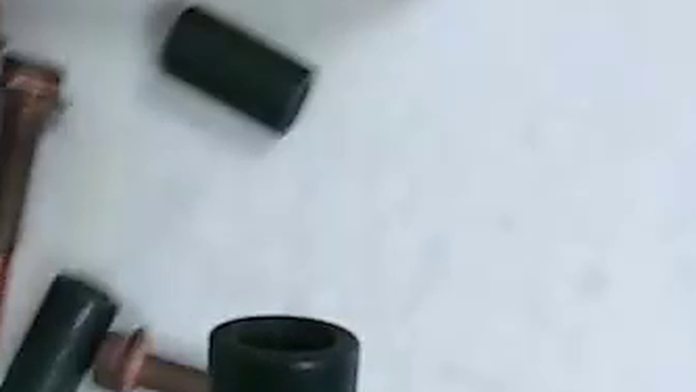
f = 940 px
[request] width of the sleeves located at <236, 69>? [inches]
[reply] 0.7in
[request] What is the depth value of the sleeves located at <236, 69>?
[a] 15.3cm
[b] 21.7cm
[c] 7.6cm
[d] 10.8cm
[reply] b
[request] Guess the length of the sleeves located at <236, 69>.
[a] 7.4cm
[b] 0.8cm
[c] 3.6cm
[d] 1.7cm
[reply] c
